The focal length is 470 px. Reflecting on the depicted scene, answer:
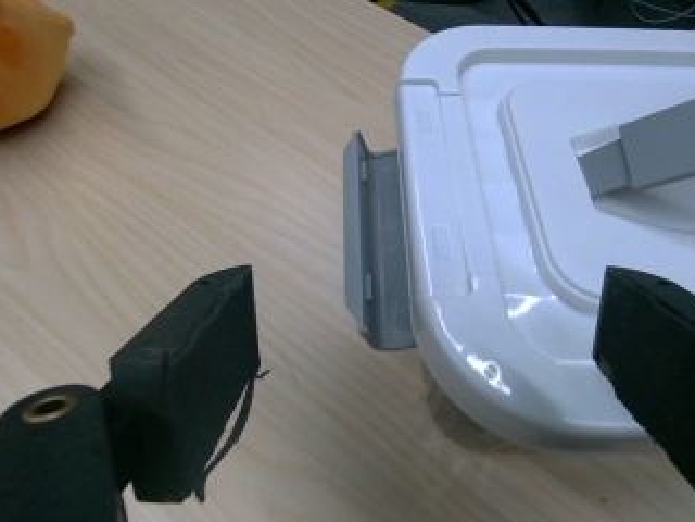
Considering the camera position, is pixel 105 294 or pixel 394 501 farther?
pixel 105 294

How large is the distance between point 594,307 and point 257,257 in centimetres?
20.9

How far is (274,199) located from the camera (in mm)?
318

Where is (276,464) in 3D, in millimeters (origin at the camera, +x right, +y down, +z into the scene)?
(-33, 98, 230)

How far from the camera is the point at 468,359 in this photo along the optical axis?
0.390 ft

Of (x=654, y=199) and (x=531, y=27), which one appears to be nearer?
(x=654, y=199)

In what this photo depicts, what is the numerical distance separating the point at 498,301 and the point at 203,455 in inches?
3.30

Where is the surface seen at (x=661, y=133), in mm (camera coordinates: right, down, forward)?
(93, -38, 133)

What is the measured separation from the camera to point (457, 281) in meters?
0.131

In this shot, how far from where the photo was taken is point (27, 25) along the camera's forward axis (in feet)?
0.990

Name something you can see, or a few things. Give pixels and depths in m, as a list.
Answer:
- grey side latch (378,255): 0.164 m

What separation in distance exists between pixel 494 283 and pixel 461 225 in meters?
0.022

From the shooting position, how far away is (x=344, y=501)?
220 mm

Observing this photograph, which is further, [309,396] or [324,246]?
[324,246]

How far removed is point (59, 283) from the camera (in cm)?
28.6

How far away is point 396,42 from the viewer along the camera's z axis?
415 millimetres

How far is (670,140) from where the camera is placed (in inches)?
5.14

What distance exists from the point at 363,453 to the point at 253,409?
6.0cm
